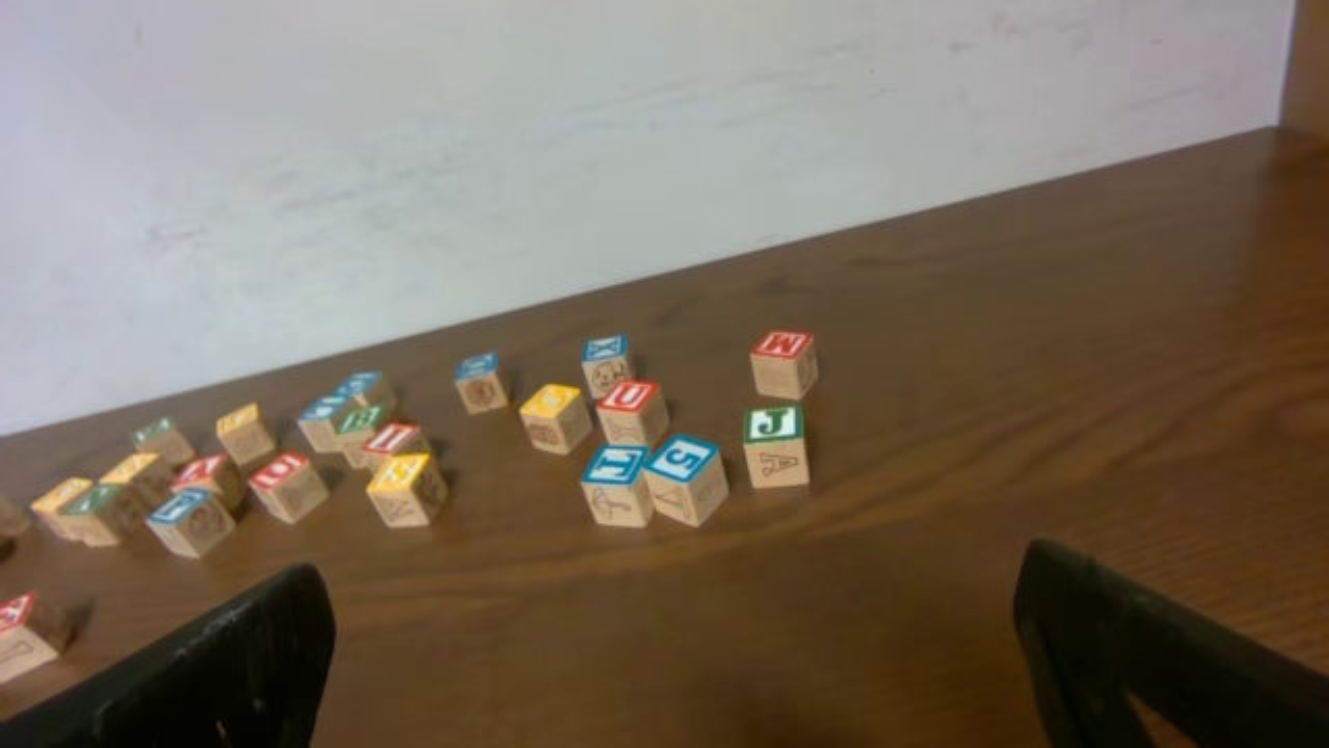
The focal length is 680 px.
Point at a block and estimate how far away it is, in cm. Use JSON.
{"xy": [686, 466], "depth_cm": 33.6}
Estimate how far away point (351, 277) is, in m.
0.610
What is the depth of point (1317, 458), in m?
0.289
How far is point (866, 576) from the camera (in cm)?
29.3
